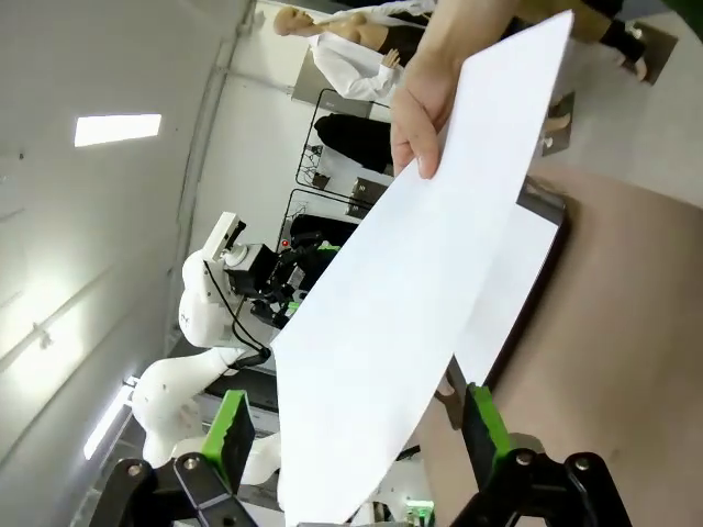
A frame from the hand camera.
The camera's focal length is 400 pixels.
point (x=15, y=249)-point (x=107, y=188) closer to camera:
point (x=15, y=249)
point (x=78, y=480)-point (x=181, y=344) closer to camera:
point (x=78, y=480)
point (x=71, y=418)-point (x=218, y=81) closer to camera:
point (x=71, y=418)
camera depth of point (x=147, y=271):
3.56 metres
